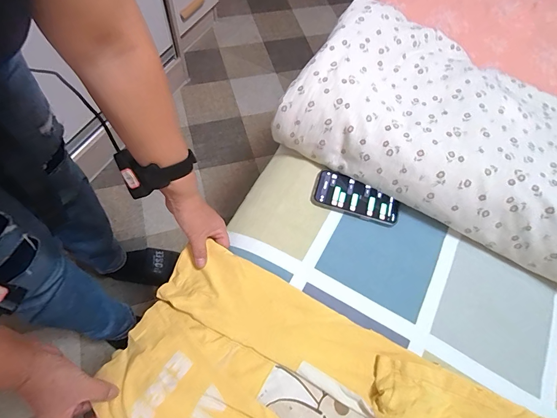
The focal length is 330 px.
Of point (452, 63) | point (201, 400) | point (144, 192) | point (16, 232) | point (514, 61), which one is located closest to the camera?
point (201, 400)

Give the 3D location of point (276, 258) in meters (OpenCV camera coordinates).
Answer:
(-0.003, 0.077, 0.509)

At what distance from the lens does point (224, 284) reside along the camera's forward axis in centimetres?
48.1

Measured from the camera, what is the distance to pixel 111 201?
1.10 metres

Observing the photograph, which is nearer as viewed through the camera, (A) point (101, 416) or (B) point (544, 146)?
(A) point (101, 416)

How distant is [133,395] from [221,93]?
120.1 centimetres

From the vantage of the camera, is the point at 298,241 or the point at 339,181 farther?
the point at 339,181

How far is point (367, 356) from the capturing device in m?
0.44

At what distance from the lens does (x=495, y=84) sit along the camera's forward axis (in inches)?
22.65

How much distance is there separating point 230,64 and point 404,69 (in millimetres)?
1033

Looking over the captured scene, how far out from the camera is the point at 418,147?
50.8 cm

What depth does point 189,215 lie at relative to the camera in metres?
0.46

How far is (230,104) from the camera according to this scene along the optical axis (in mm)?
1346

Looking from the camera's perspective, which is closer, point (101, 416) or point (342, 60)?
point (101, 416)

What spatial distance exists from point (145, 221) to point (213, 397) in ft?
2.65

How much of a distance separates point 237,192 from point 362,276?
754 millimetres

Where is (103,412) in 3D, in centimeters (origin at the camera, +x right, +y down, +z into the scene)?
(-22.3, 25.9, 41.5)

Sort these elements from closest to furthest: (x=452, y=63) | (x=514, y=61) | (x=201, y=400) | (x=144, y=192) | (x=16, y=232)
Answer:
(x=201, y=400), (x=144, y=192), (x=16, y=232), (x=452, y=63), (x=514, y=61)

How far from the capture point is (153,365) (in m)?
0.43

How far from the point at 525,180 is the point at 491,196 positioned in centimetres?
5.1

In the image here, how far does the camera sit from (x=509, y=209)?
1.580ft

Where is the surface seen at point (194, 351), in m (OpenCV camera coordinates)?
(-0.112, 0.190, 0.433)

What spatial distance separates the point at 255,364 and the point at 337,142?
0.36 m
